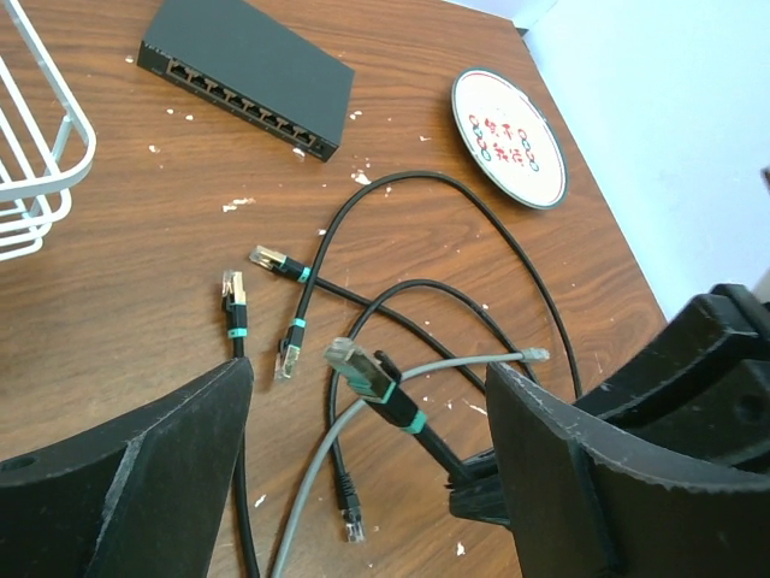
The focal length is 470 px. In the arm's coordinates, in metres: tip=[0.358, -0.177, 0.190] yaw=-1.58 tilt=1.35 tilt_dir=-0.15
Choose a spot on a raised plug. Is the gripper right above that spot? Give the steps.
Raised plug: at (351, 364)
Going straight down, the gripper lands at: (364, 371)
Error right in the picture ≈ -0.005 m
Error up in the picture ≈ 0.002 m
Picture right, in the arm's axes = (cos(yaw), sin(yaw)) = (cos(-1.58), sin(-1.58)) = (-0.009, -1.000)
Picture up, in the arm's axes = (-sin(yaw), cos(yaw)) = (1.000, -0.009)
Move = error right × picture right + error up × picture up = -0.005 × (-0.009, -1.000) + 0.002 × (1.000, -0.009) = (0.002, 0.005) m
New position = tip + move = (0.358, -0.177) + (0.002, 0.005) = (0.360, -0.172) m
Distance to move = √(0.002² + 0.005²) = 0.005 m
Lined up (within 0.02 m)? 0.005 < 0.02, so yes
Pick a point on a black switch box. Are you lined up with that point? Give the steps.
Black switch box: at (247, 75)
Going straight down, the gripper lands at: (364, 371)
Error right in the picture ≈ -0.030 m
Error up in the picture ≈ 0.273 m
Picture right, in the arm's axes = (cos(yaw), sin(yaw)) = (cos(-1.58), sin(-1.58)) = (-0.009, -1.000)
Picture up, in the arm's axes = (-sin(yaw), cos(yaw)) = (1.000, -0.009)
Move = error right × picture right + error up × picture up = -0.030 × (-0.009, -1.000) + 0.273 × (1.000, -0.009) = (0.273, 0.028) m
New position = tip + move = (0.358, -0.177) + (0.273, 0.028) = (0.631, -0.149) m
Distance to move = √(0.273² + 0.028²) = 0.274 m
Lined up (within 0.02 m)? 0.274 ≥ 0.02, so no
